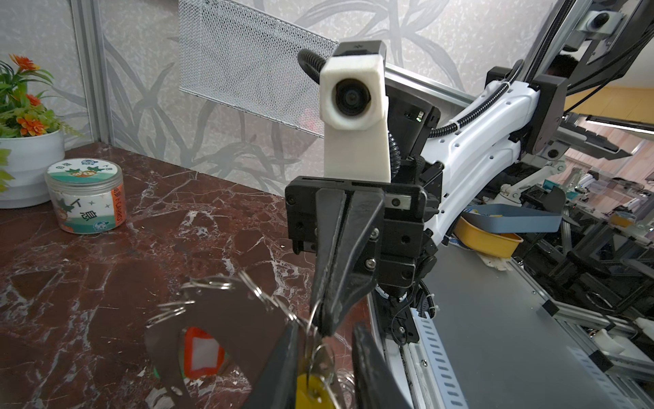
(1) How far sideways must you move the gripper to be aligned with the yellow tag located at column 311, row 392? Use a full sentence.
Solution: The arm's lateral step to align the jaws with the yellow tag located at column 311, row 392 is 0.2 inches left.
(2) Does pointing the jaws straight at the yellow tag located at column 311, row 392 require an upward or a downward shift in the gripper camera image? Use a full sentence.
Solution: As shown by the wrist cam, the gripper reaches the yellow tag located at column 311, row 392 in aim by moving down.
(3) Please report the distance between the lens and the yellow tag located at column 311, row 392. Use a full sentence.
Solution: Along the camera's viewing axis, the yellow tag located at column 311, row 392 is 3.9 inches out.
